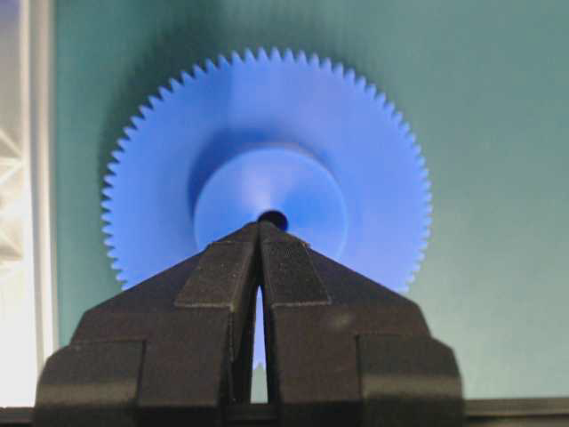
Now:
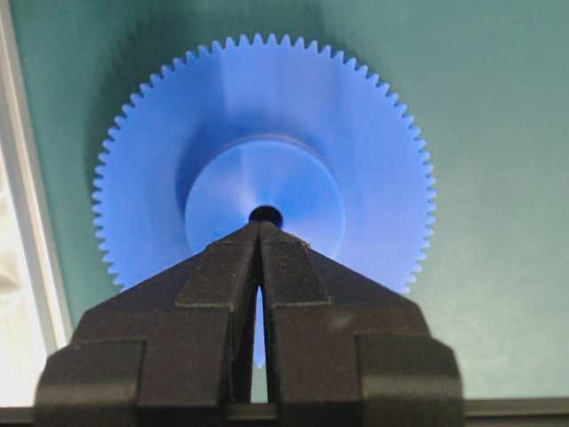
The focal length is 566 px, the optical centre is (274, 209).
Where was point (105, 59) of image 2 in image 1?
[127, 62]
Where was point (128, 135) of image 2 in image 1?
[144, 136]
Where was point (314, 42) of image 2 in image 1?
[327, 62]
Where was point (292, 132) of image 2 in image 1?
[300, 144]
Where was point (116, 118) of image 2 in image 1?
[134, 118]
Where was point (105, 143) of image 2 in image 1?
[120, 141]
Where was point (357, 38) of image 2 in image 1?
[366, 63]
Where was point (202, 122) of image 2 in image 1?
[216, 128]
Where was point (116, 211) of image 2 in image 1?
[126, 207]
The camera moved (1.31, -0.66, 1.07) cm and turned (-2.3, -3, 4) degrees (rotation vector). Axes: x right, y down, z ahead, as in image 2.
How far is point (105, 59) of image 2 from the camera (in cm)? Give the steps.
Match in image 1: (127, 62)
Lens distortion: small
With the camera's turn undone = (127, 62) rotated by (2.3, 3, -4) degrees = (146, 49)
Disparity in x = 146 − 105 = 41 px
Pixels from centre = 146 − 274 = -128 px
Depth = (focal length × move right − pixels from centre × move ahead) ÷ disparity = (566 × 1.31 − (-128) × 1.07) ÷ 41 = (741.46 − (-136.96)) ÷ 41 = 878.42 ÷ 41 = 21.4 cm
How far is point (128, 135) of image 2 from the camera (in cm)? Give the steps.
Match in image 1: (144, 136)
Lens distortion: small
With the camera's turn undone = (144, 136) rotated by (2.3, 3, -4) degrees = (169, 122)
Disparity in x = 169 − 128 = 41 px
Pixels from centre = 169 − 274 = -105 px
Depth = (focal length × move right − pixels from centre × move ahead) ÷ disparity = (566 × 1.31 − (-105) × 1.07) ÷ 41 = (741.46 − (-112.35)) ÷ 41 = 853.81 ÷ 41 = 20.8 cm
